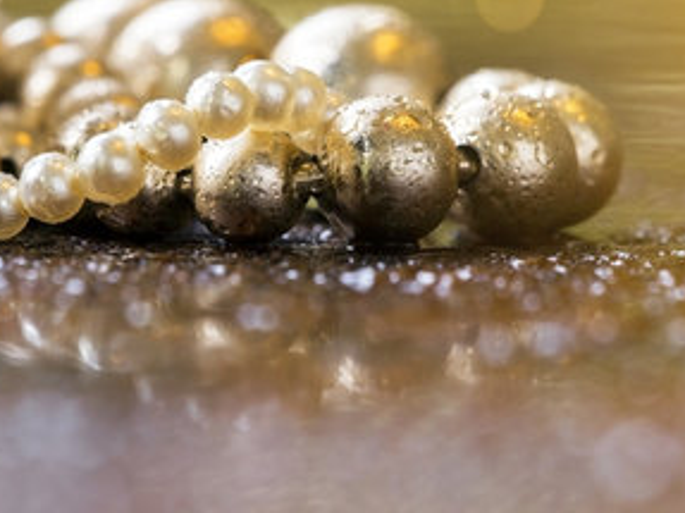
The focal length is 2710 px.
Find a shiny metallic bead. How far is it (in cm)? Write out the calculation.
Location: (189, 41)
Edge pixels: (106, 65), (273, 20)
Apparent size = sqrt((273 - 106)^2 + (65 - 20)^2) = 173 px
True size ≈ 1.1 cm
Depth = focal length * true size / apparent size = 2710 * 1.1 / 173 = 17.2 cm
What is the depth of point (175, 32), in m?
0.167
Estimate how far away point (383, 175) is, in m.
0.144
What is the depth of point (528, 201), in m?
0.150
